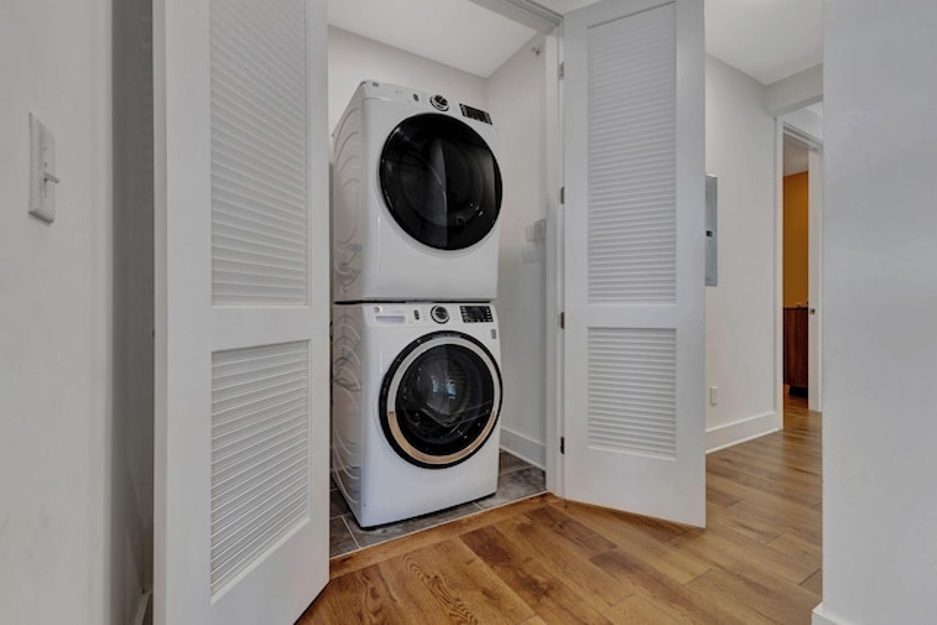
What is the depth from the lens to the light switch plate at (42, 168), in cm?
50.8
